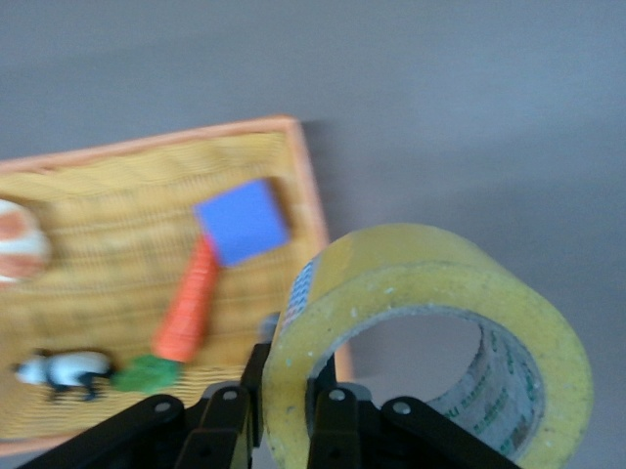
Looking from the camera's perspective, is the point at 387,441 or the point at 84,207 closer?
the point at 387,441

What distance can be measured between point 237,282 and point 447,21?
333 millimetres

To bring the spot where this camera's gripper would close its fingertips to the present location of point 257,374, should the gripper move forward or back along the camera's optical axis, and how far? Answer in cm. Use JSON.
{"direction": "back", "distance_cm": 3.1}

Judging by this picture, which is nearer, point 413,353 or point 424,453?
point 424,453

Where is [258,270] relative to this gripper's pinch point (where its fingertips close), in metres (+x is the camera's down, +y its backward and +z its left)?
(-0.029, -0.236, 0.050)

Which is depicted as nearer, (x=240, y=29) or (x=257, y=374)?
(x=257, y=374)

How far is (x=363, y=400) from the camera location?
0.124 meters

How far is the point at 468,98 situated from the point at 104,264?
415 mm

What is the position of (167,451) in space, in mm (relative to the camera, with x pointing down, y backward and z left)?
(60, -106, 42)

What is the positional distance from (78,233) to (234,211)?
19.5 centimetres

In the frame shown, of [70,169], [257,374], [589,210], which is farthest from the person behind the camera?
[589,210]

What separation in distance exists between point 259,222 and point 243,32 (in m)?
0.188

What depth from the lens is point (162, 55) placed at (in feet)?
1.201

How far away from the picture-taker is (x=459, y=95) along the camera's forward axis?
0.373m

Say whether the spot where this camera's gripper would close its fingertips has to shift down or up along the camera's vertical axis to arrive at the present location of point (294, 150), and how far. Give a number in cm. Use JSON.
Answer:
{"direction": "up", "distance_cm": 13.6}

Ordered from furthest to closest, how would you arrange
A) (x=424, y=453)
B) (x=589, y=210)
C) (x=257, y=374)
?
(x=589, y=210) > (x=257, y=374) > (x=424, y=453)

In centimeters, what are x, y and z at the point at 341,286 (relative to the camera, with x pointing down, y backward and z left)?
(1.5, -11.8, -0.8)

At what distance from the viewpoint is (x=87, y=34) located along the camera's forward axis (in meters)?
0.362

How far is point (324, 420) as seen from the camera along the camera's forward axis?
10.3 cm

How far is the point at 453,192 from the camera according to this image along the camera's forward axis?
0.392 meters

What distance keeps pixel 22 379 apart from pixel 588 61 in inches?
26.55

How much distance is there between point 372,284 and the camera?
118 mm

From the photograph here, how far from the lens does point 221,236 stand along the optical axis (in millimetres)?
332

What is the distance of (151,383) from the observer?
38.8cm

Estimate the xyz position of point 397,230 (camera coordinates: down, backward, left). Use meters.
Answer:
(-0.003, -0.154, -0.033)

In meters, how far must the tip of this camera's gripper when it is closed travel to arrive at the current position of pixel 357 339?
0.273

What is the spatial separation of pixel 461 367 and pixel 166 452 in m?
0.398
